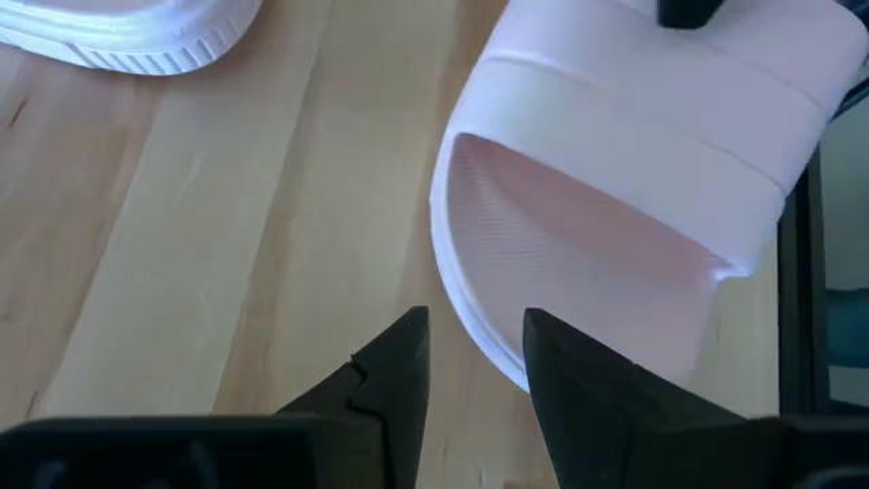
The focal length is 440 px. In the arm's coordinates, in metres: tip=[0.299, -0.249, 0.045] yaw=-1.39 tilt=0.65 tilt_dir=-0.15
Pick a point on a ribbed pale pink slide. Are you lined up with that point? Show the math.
Ribbed pale pink slide: pixel (589, 235)
Where the gripper would land if it went straight down: (437, 338)
Error right in the picture ~ 0.045 m
Error up in the picture ~ 0.031 m
Picture right, in the arm's axes = (cos(yaw), sin(yaw)) = (cos(-1.39), sin(-1.39)) = (0.180, -0.984)
Picture up, in the arm's axes = (-sin(yaw), cos(yaw)) = (0.984, 0.180)
Move = error right * picture right + error up * picture up = 0.045 * (0.180, -0.984) + 0.031 * (0.984, 0.180) = (0.039, -0.039) m
Goal = tip + move = (0.299, -0.249) + (0.039, -0.039) = (0.338, -0.288) m
Length of the move = sqrt(0.039**2 + (-0.039)**2) = 0.055 m
Lined up (within 0.02 m)? 0.055 >= 0.02, so no
